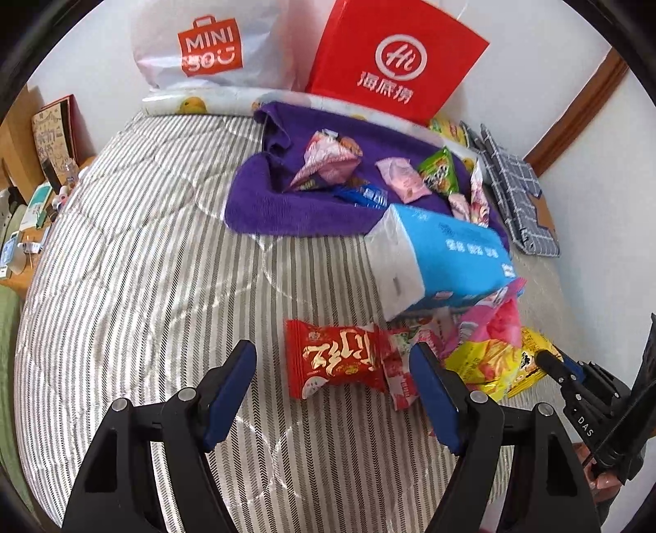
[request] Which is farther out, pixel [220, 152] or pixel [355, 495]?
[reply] pixel [220, 152]
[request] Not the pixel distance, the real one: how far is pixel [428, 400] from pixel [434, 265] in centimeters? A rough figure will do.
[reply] 12 cm
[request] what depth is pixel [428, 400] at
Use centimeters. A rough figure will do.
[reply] 8 cm
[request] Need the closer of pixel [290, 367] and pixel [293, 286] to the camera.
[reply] pixel [290, 367]
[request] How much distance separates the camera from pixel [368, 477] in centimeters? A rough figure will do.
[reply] 14 cm
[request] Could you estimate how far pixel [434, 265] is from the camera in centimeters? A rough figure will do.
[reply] 18 cm
